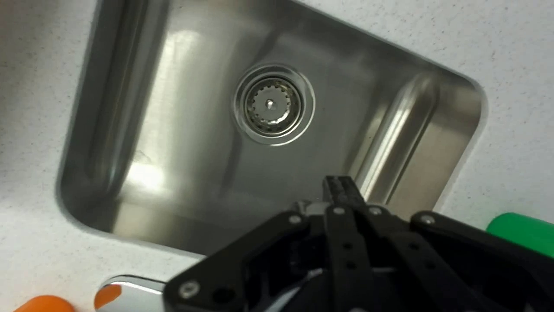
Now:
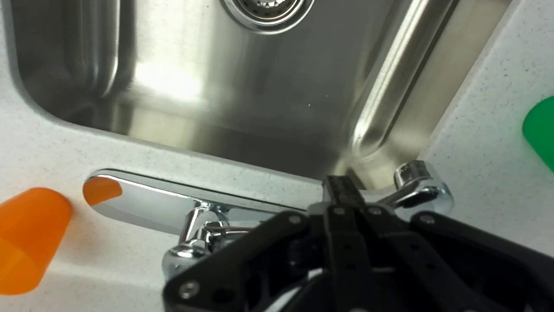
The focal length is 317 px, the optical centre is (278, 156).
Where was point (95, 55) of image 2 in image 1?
[113, 159]
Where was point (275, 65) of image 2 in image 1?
[276, 171]
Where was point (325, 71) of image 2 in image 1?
[318, 177]
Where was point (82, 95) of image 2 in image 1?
[99, 197]
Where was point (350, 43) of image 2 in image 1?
[339, 156]
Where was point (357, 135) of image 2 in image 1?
hidden
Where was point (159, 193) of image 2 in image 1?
hidden
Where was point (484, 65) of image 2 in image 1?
[455, 188]
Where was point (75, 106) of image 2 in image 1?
[96, 211]
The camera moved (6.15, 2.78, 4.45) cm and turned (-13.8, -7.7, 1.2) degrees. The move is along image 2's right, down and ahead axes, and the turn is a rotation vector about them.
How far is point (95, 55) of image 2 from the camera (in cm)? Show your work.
Same point in image 1: (113, 159)
Lens distortion: small
With the camera's turn undone = (113, 159) rotated by (13.8, 7.7, -1.2) degrees = (160, 86)
Parallax in x = 160 - 95 = 65 px
Pixels from centre = 160 - 278 = -118 px
Depth = (focal length · move right - pixels from centre · move ahead) / parallax = (317 · 6.15 - (-118) · 4.45) / 65 = (1949.55 - (-525.1)) / 65 = 2474.65 / 65 = 38.1 cm
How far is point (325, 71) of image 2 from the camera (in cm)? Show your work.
Same point in image 1: (318, 177)
Lens distortion: small
With the camera's turn undone = (318, 177) rotated by (13.8, 7.7, -1.2) degrees = (363, 98)
Parallax in x = 363 - 325 = 38 px
Pixels from centre = 363 - 278 = 85 px
Depth = (focal length · move right - pixels from centre · move ahead) / parallax = (317 · 6.15 - 85 · 4.45) / 38 = (1949.55 - 378.25) / 38 = 1571.3 / 38 = 41.4 cm
